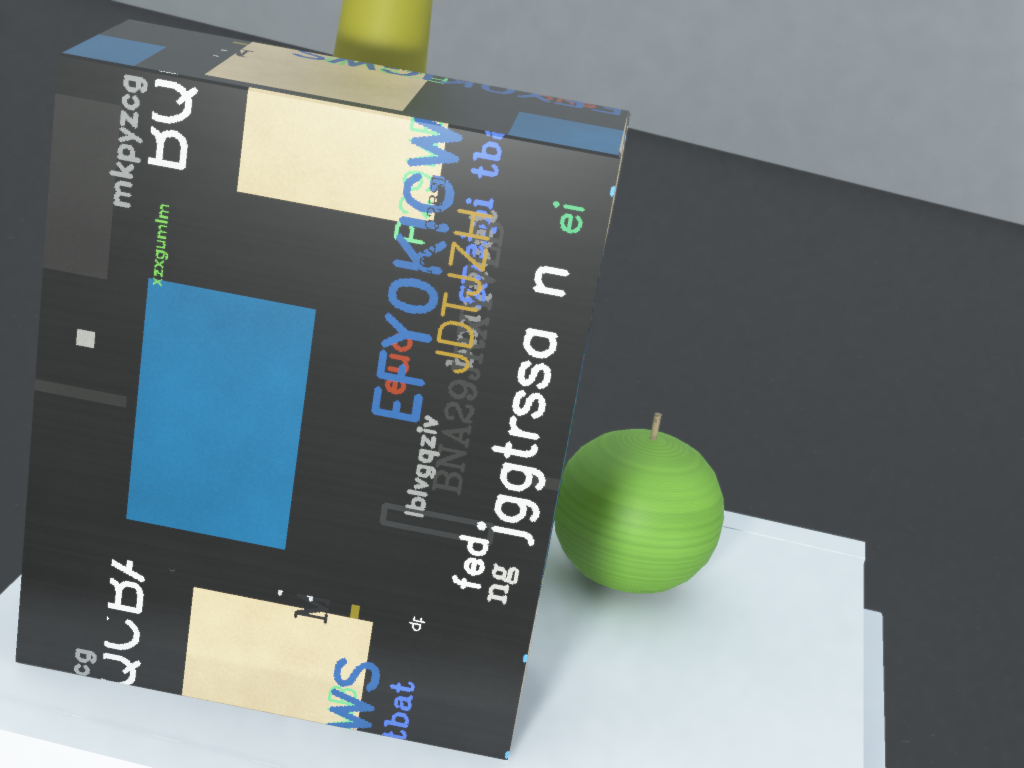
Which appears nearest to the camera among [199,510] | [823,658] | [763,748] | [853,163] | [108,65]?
[108,65]

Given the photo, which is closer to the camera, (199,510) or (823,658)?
(199,510)

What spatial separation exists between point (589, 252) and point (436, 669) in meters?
0.140

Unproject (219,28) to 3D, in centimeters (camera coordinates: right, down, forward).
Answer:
(-73.8, -89.6, 452.2)

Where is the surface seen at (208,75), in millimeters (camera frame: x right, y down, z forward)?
(-84, -85, 496)

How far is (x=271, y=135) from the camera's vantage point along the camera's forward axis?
49.4cm

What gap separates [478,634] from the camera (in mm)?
540

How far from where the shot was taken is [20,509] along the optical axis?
1.939 m

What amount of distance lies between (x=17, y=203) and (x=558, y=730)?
252.8cm

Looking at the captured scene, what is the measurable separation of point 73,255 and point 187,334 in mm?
39

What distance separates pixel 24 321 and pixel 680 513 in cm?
195.3

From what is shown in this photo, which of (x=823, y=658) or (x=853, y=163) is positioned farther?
(x=853, y=163)

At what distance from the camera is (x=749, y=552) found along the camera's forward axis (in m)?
0.724

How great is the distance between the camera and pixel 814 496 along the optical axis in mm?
2327

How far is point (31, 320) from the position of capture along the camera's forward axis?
8.069ft

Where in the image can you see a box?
(306, 379)

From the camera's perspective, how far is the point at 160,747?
1.741 ft

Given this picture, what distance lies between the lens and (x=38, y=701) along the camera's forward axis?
21.41 inches
